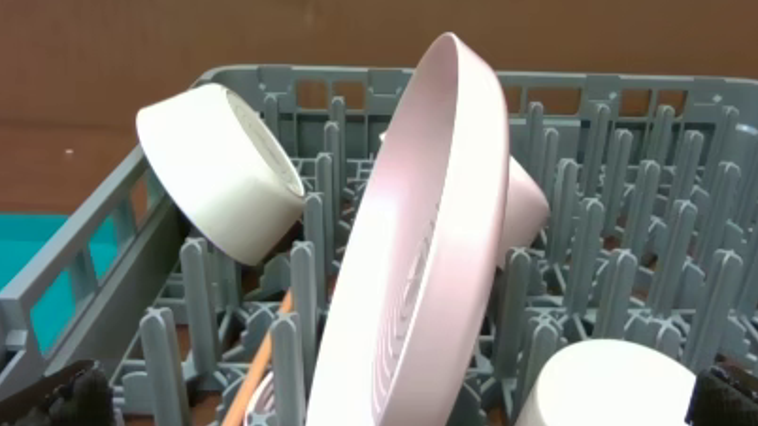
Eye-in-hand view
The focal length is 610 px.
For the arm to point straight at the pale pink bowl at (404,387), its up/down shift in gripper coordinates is 3.2 centimeters down.
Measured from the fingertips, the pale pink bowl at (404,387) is 4.7 centimeters away.
